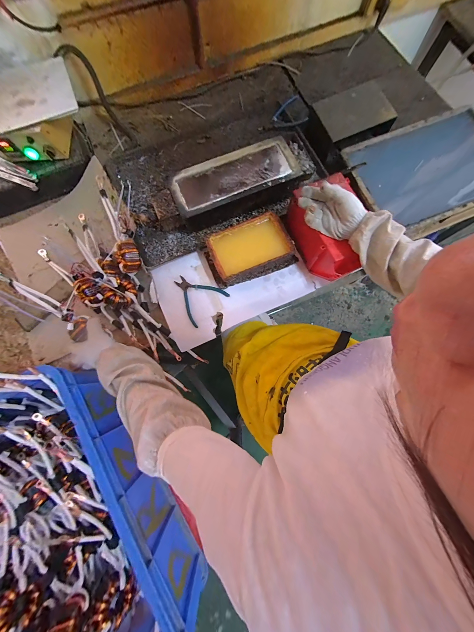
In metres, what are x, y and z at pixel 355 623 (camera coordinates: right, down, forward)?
(0.056, 0.144, 0.100)

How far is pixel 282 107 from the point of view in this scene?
27.13 inches

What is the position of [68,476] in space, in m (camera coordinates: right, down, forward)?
(-0.380, 0.362, 0.482)

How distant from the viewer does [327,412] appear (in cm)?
22.2

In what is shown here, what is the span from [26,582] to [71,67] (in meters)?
1.307

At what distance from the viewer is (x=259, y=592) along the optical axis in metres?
0.121

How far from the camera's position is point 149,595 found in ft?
1.131

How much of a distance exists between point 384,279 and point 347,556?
46.0 centimetres

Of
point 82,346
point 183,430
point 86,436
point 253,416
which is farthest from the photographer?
point 253,416

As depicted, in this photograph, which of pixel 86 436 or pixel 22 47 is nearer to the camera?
pixel 86 436

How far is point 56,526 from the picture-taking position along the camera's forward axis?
49.0 centimetres

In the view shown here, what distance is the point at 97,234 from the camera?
25.55 inches

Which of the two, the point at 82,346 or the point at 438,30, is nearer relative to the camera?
the point at 82,346

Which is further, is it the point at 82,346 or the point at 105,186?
the point at 105,186

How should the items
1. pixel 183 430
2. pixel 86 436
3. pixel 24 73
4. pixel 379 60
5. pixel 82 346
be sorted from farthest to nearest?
pixel 379 60 → pixel 24 73 → pixel 82 346 → pixel 86 436 → pixel 183 430

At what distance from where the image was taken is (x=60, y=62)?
59.1 centimetres

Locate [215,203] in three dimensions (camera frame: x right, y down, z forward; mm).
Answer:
(-56, -292, 554)

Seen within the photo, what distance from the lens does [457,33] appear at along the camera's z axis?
835mm

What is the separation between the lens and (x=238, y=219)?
63.2cm

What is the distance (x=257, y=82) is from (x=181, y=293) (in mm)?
806

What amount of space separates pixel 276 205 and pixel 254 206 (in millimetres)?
74

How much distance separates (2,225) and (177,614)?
1058mm

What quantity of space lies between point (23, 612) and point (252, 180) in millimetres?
1054
